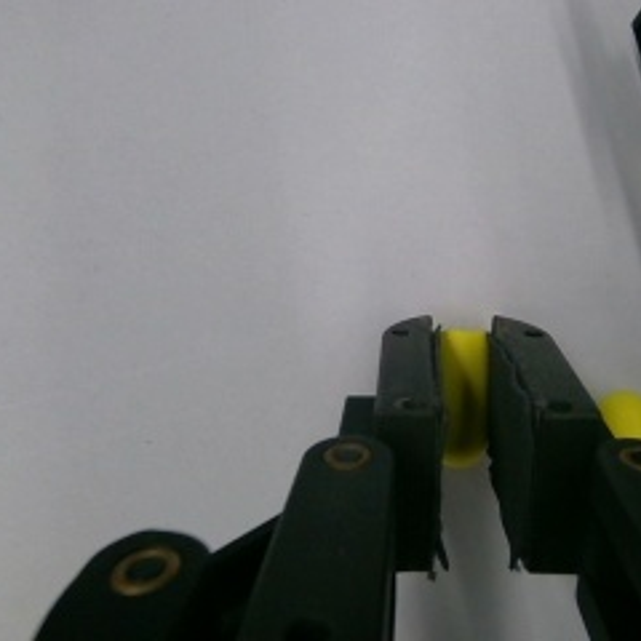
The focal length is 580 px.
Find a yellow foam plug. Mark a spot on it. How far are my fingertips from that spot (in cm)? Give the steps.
Where the fingertips would meet: pixel (448, 354), depth ≈ 11.2 cm
Yellow foam plug: pixel (463, 345), depth ≈ 9.2 cm
Ahead = object depth − fingertip depth = 9.2 − 11.2 = -2.0 cm
Right of the fingertips ≈ 0.1 cm
Down from the fingertips ≈ -0.2 cm
Straight-line distance = √(ahead² + right² + down²) = √((-2.0)² + 0.1² + (-0.2)²) = 2.0 cm
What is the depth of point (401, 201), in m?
0.120
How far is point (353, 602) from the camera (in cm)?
4.7
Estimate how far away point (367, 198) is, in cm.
12.0
